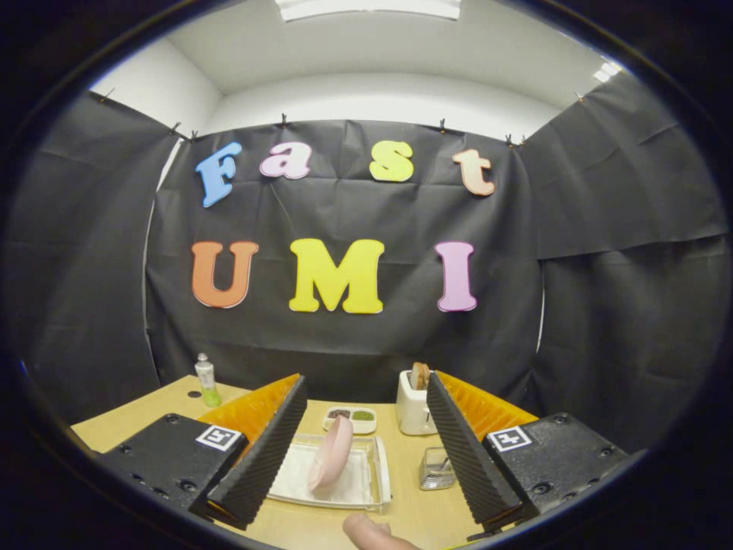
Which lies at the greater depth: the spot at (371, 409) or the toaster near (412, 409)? spot at (371, 409)
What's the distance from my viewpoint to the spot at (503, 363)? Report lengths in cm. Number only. 86.8
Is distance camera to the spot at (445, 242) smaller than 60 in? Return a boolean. True
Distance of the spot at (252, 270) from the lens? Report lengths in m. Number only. 0.864
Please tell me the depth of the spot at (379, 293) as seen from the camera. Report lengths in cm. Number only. 89.1
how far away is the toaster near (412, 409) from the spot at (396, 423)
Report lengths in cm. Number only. 11.7
